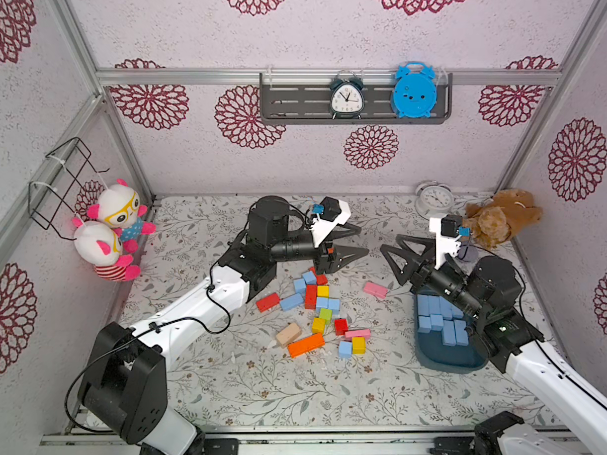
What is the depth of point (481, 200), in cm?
123.3
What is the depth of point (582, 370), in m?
0.923
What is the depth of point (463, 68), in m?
0.947
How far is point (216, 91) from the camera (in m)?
0.999
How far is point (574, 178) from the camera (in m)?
0.946
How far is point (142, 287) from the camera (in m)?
1.021
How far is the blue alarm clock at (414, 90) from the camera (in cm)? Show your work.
Real size ≈ 14.3 cm
Edge pixels: (414, 62), (414, 118)
Apparent size = 118 − 62 = 56 px
Focal length ≈ 370 px
Distance = focal length × real size / apparent size = 370 × 14.3 / 56 = 94.5 cm
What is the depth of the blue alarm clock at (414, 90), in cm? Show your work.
Real size ≈ 10.2 cm
Edge pixels: (393, 90), (435, 90)
Apparent size = 435 − 393 = 42 px
Distance = focal length × real size / apparent size = 370 × 10.2 / 42 = 89.9 cm
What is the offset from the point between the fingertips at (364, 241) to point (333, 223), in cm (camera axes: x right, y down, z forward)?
-6.5, -3.5, -8.6
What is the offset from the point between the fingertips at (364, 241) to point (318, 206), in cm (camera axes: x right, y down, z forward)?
-9.0, -6.2, -10.0
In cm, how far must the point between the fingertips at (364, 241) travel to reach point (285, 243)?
15.9
